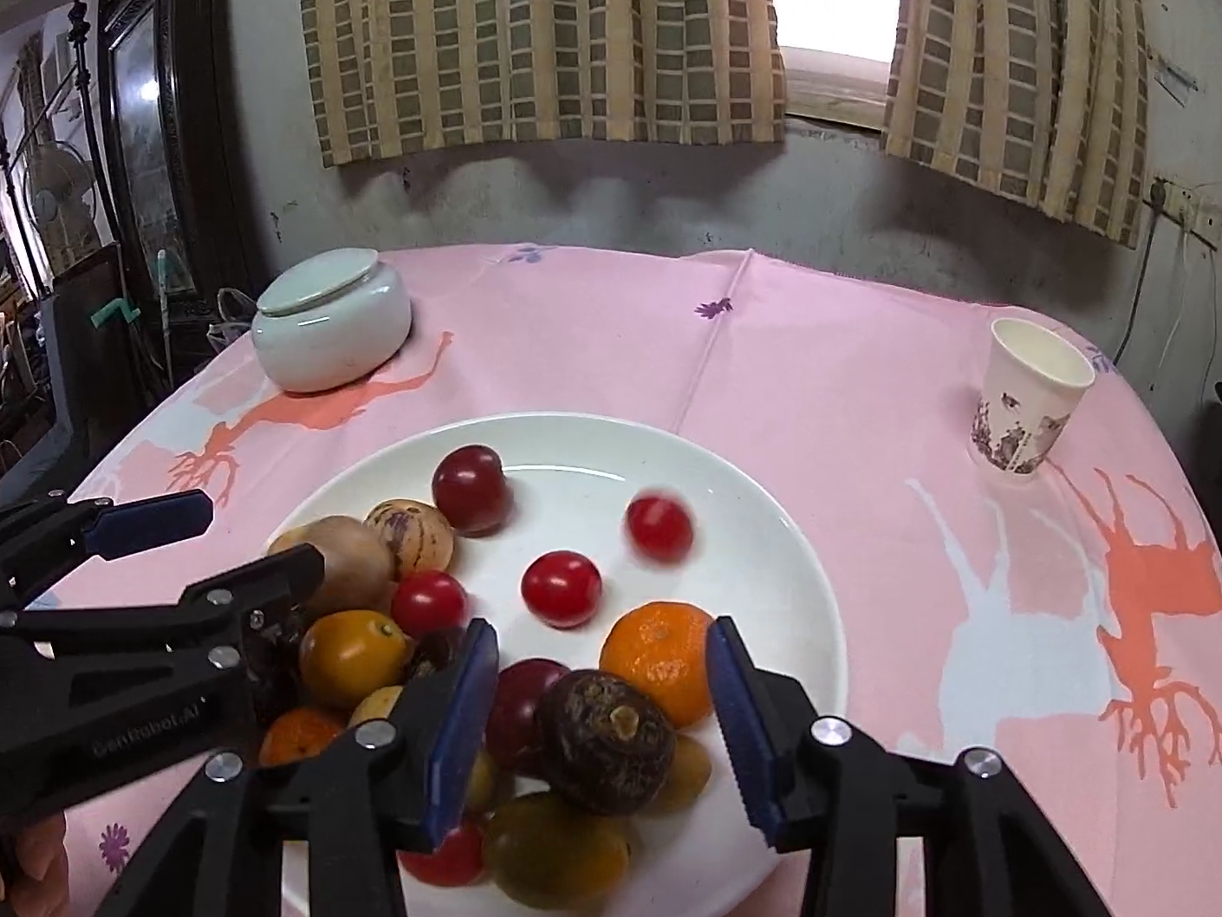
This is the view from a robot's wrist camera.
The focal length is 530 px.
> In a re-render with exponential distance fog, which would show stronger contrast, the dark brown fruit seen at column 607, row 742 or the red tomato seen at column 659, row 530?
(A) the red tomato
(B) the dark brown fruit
B
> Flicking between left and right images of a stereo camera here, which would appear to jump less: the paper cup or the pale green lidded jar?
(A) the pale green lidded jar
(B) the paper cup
A
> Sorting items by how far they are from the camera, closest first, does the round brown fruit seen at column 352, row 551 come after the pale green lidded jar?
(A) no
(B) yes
A
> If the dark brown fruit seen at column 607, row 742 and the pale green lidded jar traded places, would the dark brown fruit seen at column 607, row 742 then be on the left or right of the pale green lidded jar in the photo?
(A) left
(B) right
A
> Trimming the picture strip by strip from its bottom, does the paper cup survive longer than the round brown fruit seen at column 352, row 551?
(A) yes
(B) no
A
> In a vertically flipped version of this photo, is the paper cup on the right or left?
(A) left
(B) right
B
